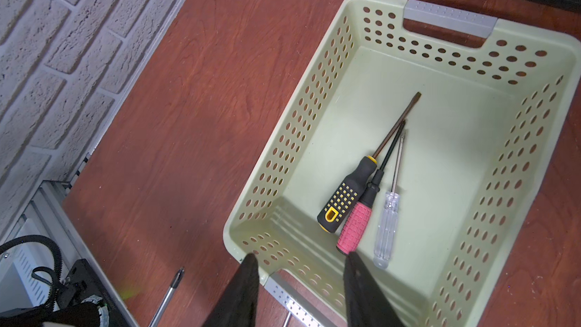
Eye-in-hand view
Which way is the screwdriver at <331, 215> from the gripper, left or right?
right
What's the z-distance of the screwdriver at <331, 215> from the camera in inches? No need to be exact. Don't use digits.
eleven inches
